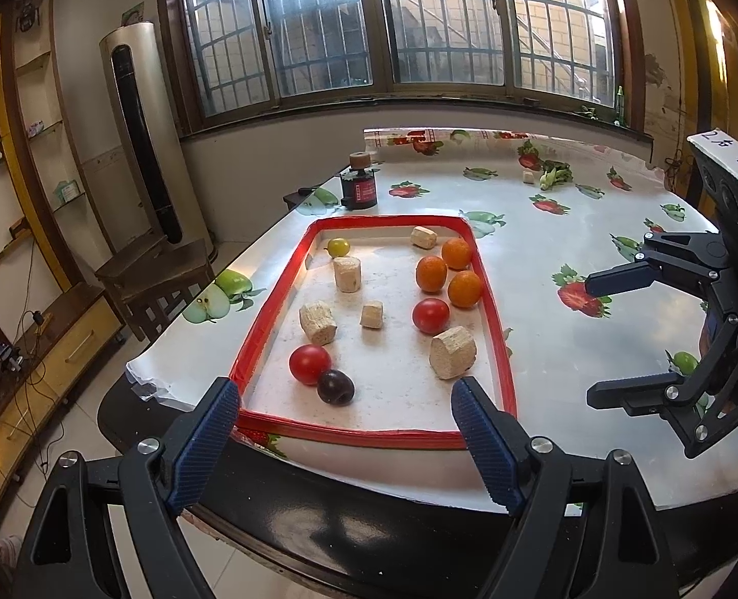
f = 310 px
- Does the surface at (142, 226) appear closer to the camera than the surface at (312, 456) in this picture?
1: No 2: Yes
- 1
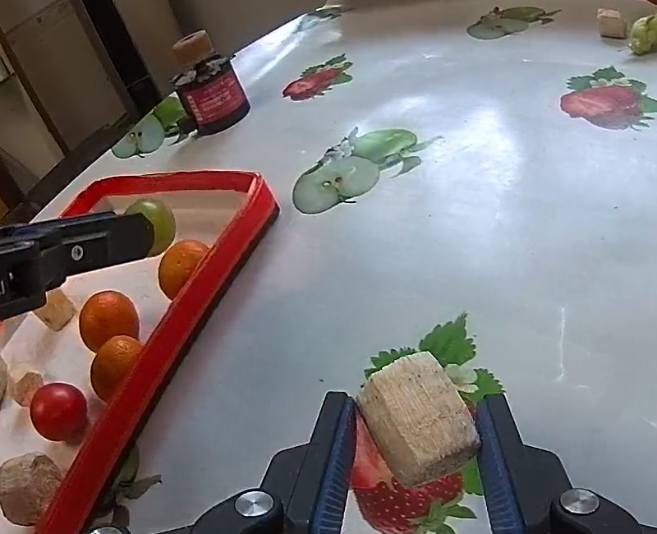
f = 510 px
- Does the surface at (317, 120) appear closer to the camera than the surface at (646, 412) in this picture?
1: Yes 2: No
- 2
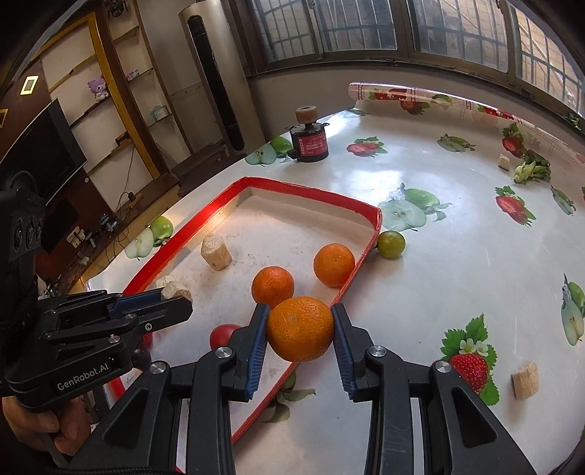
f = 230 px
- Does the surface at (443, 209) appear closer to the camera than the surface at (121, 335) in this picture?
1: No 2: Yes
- 1
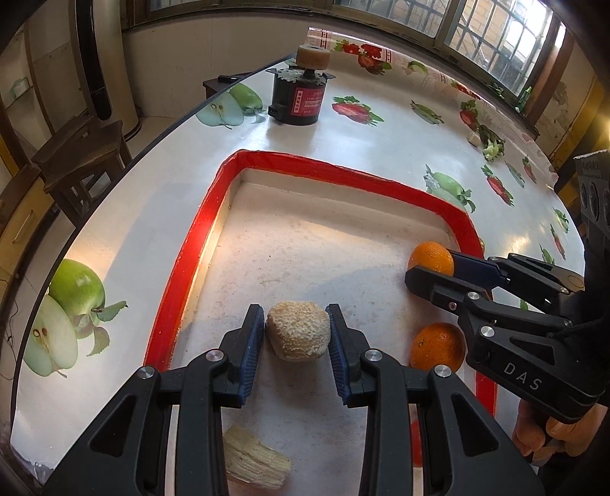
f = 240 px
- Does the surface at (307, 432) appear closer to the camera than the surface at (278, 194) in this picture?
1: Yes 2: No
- 1
